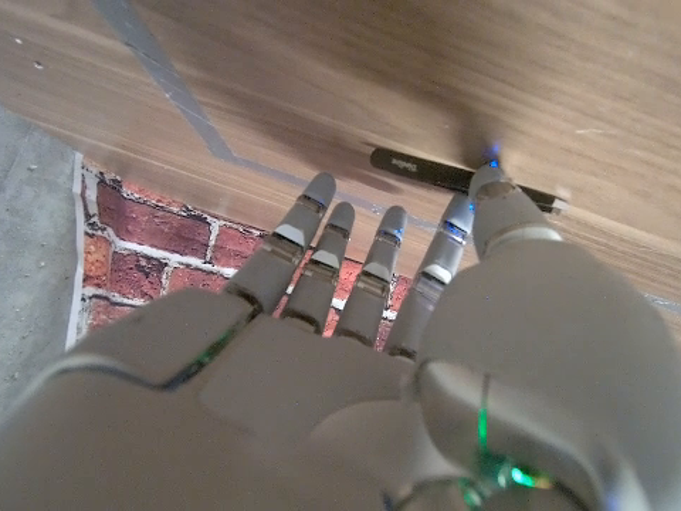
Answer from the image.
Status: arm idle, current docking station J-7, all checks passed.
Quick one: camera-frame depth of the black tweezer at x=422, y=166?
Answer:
14.6 cm
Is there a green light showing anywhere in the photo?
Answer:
Yes, there is.
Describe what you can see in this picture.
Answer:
A grey robotic hand reaches over a wood-grain surface, with its thumb and a finger at a slim dark object with light lettering on it. A strip of grey tape runs across the wood, and a red brick pattern shows beneath the fingers. A plain grey area is visible at the left edge.
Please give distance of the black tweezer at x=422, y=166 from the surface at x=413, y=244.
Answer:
15.3 cm
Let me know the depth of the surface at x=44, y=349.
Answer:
43.0 cm
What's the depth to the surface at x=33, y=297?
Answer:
39.6 cm
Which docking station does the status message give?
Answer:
The docking station is J-7.
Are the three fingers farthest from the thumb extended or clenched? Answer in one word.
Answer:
Extended
